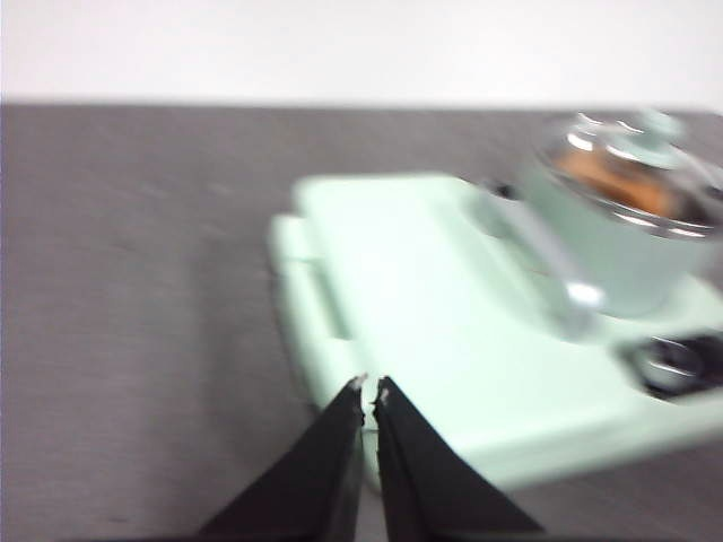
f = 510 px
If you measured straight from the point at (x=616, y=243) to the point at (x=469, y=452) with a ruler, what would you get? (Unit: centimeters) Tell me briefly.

It's about 20.1 centimeters.

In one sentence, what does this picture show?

It shows a gripper's dark tips in front of a pale green appliance with a flat top and a lidded pot, on a dark grey surface.

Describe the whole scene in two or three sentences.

A pale mint-green appliance with a flat top sits on a dark grey surface, with a pale wall behind it. On its right side is a round pot with a clear lid, with something orange-brown visible inside, and a handle points toward the camera. The dark tips of a gripper show at the bottom of the picture.

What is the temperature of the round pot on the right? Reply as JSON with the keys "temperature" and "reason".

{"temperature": null, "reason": "The photo can't show how hot or cold the pot is."}

